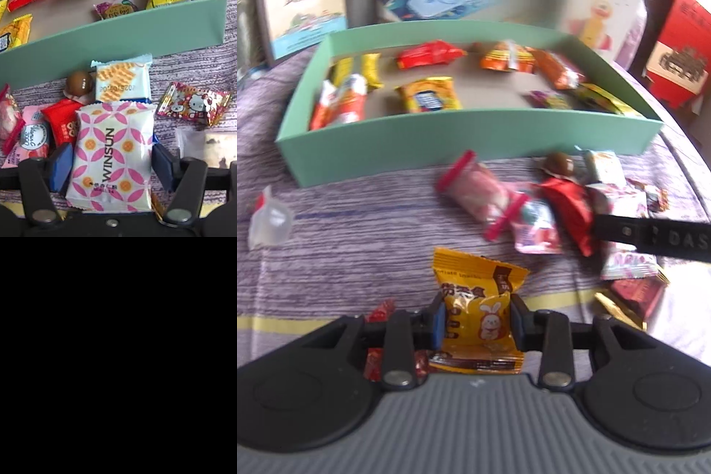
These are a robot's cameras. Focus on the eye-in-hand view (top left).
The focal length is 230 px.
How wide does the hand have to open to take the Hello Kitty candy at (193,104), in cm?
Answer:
3
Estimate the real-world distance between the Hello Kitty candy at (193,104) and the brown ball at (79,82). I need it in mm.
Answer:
98
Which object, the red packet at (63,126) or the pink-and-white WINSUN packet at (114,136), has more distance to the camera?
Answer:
red packet
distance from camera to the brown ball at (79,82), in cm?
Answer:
20
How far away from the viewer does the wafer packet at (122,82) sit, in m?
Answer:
0.19
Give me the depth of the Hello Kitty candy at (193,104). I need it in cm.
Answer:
17
